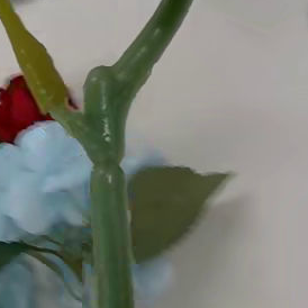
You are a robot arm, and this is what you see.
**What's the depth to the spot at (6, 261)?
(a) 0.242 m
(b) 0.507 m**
(a) 0.242 m

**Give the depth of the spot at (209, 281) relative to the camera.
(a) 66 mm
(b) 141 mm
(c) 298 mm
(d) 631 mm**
(c) 298 mm

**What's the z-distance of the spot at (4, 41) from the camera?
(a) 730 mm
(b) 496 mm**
(b) 496 mm

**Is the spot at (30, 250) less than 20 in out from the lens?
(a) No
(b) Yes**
(b) Yes

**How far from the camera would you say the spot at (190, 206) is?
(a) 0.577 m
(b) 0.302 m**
(b) 0.302 m

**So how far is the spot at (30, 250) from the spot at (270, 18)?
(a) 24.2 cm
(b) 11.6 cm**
(a) 24.2 cm

